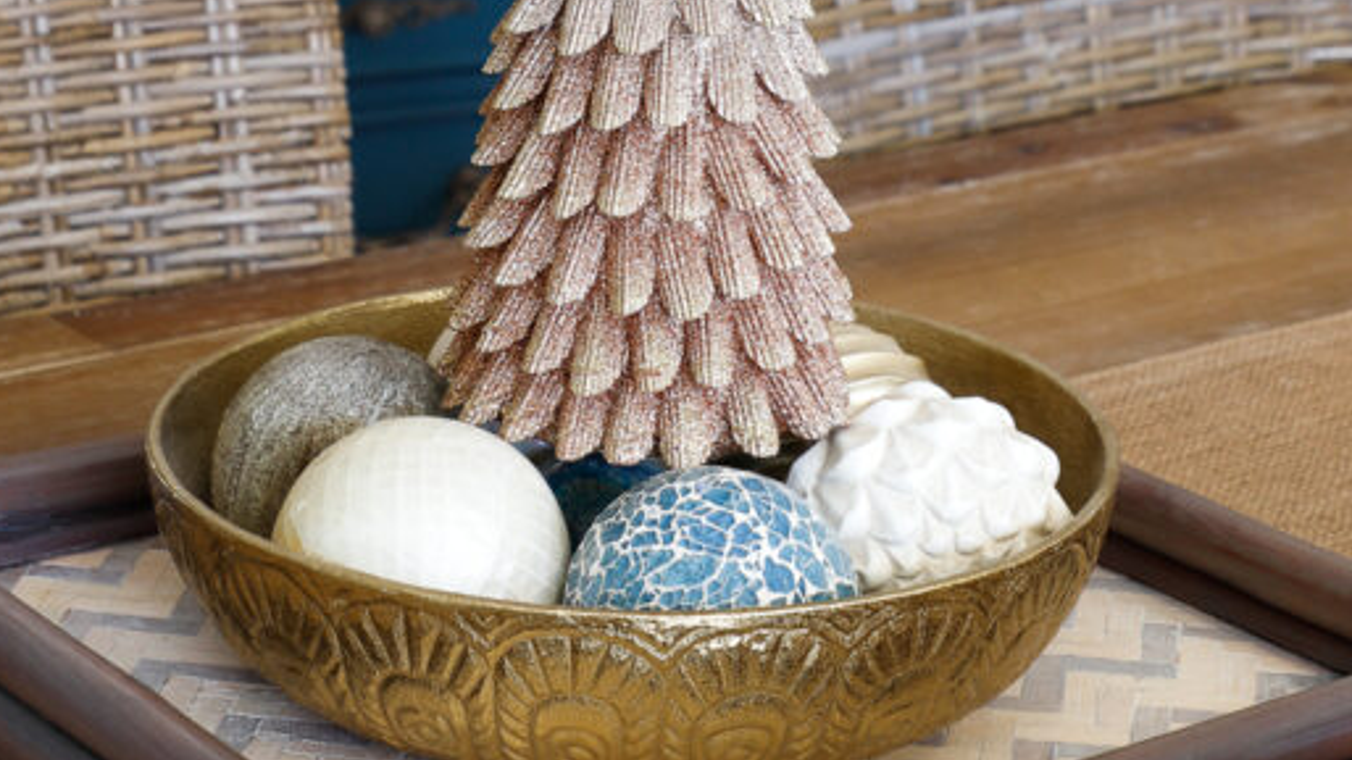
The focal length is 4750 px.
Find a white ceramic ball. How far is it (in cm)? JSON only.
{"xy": [432, 514], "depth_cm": 172.5}
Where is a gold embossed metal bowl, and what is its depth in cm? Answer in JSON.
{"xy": [627, 661], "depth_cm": 167.6}
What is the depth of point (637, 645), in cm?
167.4
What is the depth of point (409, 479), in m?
1.731
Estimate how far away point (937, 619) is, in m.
1.693
